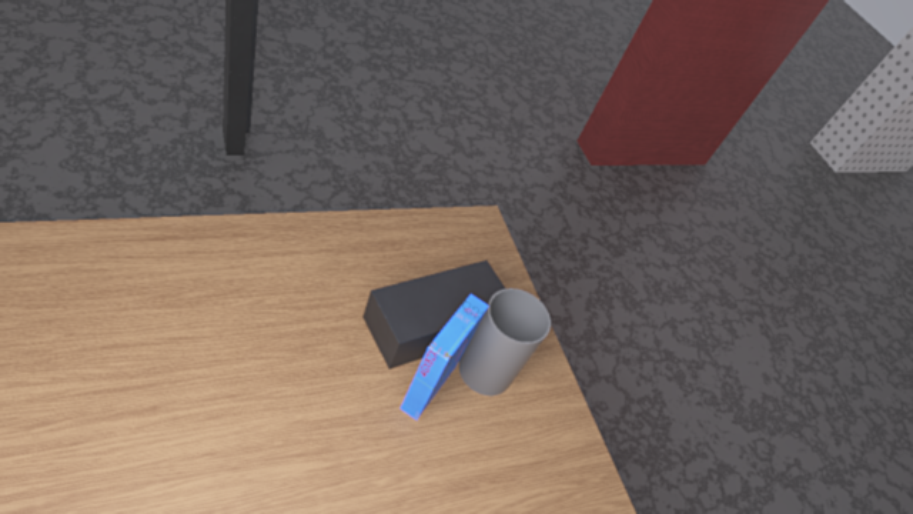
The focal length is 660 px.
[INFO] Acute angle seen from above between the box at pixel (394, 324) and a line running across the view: 29 degrees
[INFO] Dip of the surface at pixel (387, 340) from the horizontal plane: 90 degrees
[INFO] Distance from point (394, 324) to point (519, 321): 7.6 inches
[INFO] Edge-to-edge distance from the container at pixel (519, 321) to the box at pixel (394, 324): 0.3 inches
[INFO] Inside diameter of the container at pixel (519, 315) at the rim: 3.5 inches
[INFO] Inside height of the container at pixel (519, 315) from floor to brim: 6.0 inches
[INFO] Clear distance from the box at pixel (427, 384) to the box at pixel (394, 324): 0.3 inches
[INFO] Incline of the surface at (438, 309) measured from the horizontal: 0 degrees
